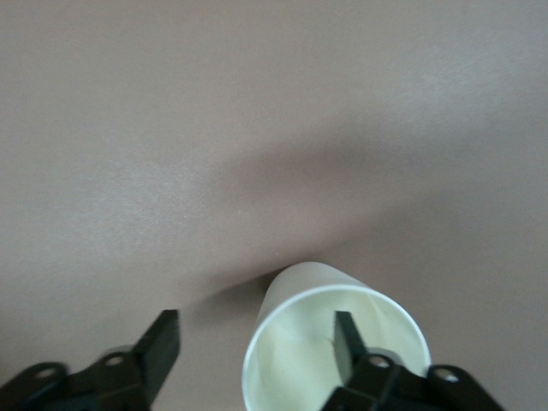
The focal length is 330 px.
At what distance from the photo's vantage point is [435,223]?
215 millimetres

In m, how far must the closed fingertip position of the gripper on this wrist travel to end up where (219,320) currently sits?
0.06

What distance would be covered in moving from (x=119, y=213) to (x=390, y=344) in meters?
0.17

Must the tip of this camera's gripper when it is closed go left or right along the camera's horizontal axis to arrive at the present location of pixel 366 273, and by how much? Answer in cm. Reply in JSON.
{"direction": "right", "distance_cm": 6.8}

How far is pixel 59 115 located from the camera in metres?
0.20

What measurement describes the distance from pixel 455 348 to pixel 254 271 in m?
0.15

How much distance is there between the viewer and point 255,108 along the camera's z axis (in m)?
0.20

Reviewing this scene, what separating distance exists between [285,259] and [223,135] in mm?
87

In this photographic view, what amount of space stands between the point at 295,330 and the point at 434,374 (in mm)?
122

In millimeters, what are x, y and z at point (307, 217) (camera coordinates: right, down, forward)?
(20, 5, 211)

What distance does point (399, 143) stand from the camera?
210 mm

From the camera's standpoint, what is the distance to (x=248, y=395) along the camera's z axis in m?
0.13

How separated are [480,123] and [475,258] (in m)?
0.09

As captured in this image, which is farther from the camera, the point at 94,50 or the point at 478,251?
the point at 478,251

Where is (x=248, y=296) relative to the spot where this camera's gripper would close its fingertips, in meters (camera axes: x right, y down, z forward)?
(-0.008, -0.006, 0.049)

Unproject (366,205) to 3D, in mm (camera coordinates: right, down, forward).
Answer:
(57, -3, 212)

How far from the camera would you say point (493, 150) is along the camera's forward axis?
213 mm

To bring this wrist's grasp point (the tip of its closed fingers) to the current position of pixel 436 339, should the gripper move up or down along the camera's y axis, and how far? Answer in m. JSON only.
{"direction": "down", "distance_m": 0.025}

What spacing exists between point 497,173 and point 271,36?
0.17m

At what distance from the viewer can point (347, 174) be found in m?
0.21

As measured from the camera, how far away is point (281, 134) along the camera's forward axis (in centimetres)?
20.6

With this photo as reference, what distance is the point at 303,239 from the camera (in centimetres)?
21.2

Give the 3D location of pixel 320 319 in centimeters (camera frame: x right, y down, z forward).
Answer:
(2.9, 7.2, 21.5)
